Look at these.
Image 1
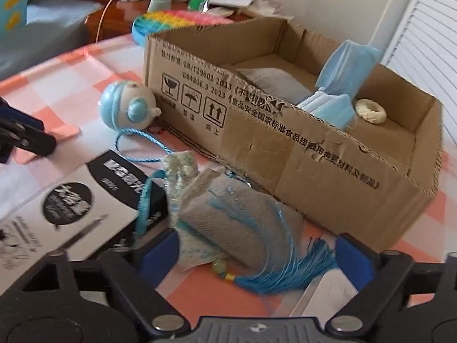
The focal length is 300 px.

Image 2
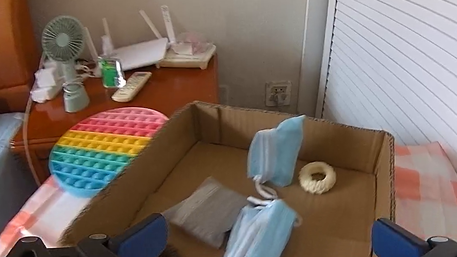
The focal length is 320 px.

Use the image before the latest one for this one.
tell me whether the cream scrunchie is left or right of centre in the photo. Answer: right
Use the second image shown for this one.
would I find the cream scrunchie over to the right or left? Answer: right
